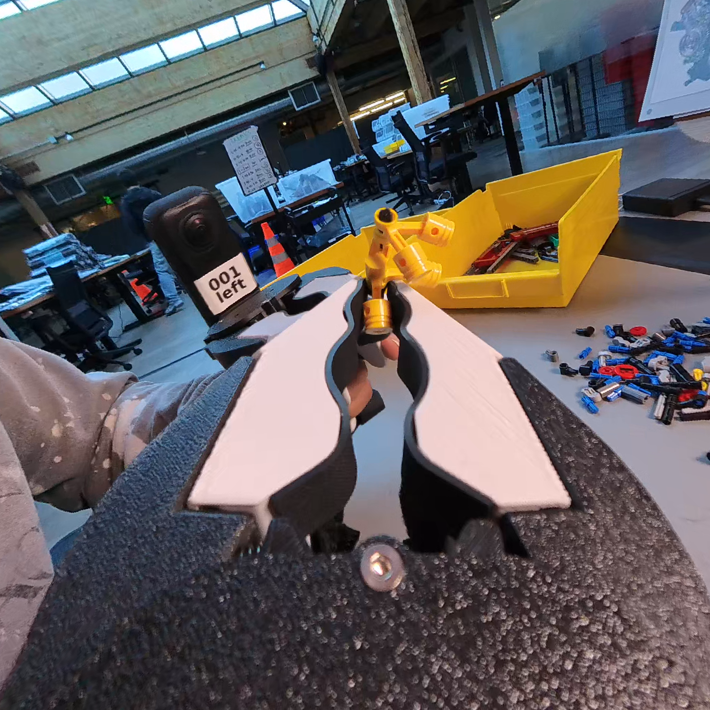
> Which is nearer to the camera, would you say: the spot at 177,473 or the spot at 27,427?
spot at 177,473
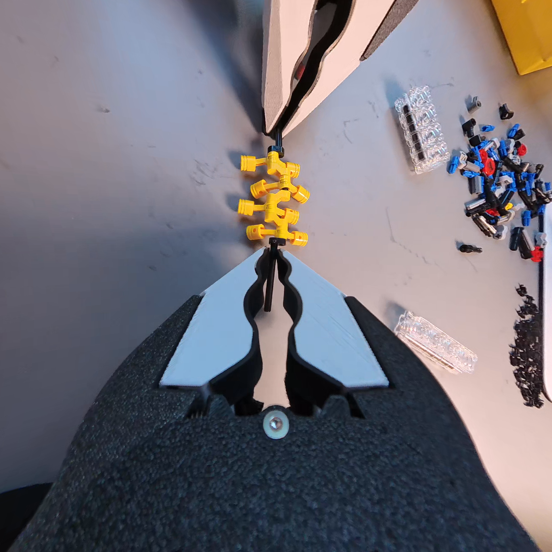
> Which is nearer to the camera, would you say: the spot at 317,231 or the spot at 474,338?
spot at 317,231
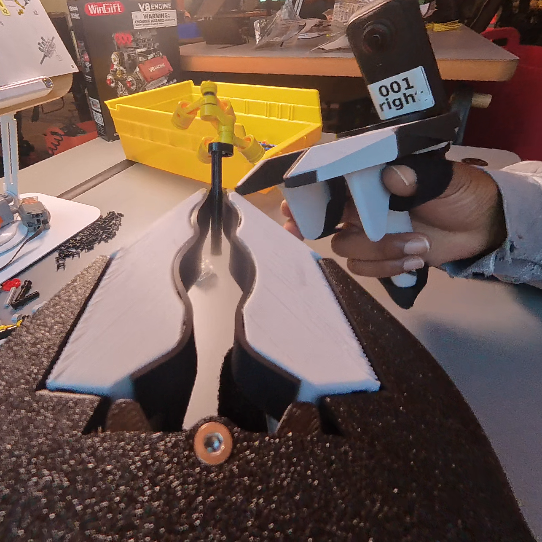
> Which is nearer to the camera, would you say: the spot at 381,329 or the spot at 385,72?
spot at 381,329
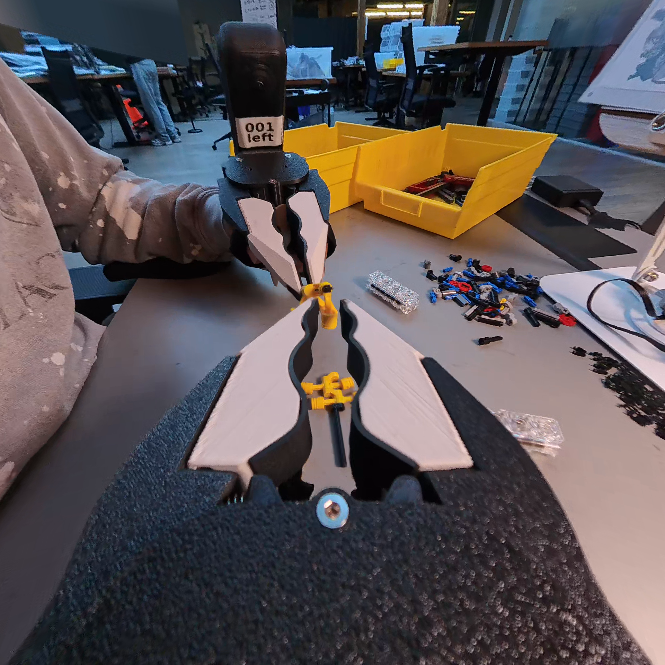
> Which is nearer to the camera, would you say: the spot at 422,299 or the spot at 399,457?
spot at 399,457
